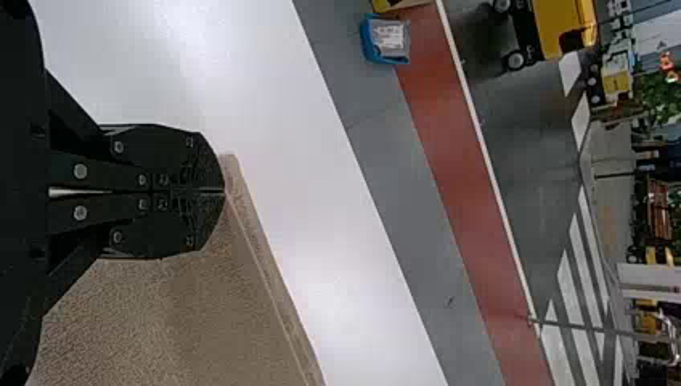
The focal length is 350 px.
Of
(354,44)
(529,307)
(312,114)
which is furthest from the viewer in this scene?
(529,307)

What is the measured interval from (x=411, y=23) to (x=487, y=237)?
165.2 cm

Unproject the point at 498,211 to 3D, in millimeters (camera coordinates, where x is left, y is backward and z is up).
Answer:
(-1326, -2910, -168)

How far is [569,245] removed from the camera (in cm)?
454.2

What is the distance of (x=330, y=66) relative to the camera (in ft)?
5.300

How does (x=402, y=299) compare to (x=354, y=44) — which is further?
(x=354, y=44)

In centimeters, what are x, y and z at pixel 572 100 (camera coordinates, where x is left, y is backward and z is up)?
(-399.1, -593.2, 156.6)

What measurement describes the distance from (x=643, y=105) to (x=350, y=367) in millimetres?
8818

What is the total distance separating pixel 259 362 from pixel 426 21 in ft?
8.289

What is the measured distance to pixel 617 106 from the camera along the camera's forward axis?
6932 millimetres

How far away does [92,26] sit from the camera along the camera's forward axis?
249 mm

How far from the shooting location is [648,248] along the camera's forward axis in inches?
302.98

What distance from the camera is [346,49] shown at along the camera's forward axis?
5.615ft

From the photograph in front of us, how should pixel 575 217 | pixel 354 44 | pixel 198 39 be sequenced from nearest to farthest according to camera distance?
1. pixel 198 39
2. pixel 354 44
3. pixel 575 217

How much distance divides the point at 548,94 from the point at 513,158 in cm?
209.1

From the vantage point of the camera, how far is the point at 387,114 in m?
1.901

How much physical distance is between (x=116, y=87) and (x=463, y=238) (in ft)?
7.839

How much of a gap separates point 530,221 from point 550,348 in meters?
1.289

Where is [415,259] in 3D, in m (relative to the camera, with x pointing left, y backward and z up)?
(-0.413, -1.927, -0.378)

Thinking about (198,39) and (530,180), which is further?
(530,180)

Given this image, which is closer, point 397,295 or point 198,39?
point 198,39

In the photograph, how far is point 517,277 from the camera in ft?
10.039

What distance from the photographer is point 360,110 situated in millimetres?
1739
